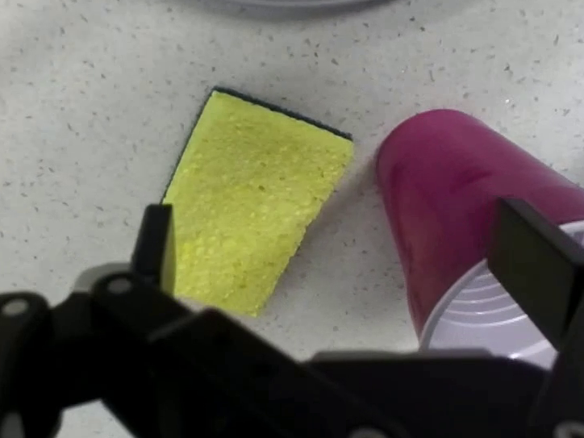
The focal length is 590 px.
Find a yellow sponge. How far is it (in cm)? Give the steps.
Pixel: (261, 165)
Endpoints: (172, 176), (303, 233)
Apparent span = √((303 - 172)² + (233 - 176)²) = 143 px
Real span ≈ 6.9 cm
Depth = focal length × real span / apparent span = 590 × 6.9 / 143 = 28.5 cm
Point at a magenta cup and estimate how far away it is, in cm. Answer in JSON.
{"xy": [452, 165], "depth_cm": 22.6}
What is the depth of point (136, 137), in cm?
27.6
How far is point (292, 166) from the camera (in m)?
0.264
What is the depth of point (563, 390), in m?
0.076
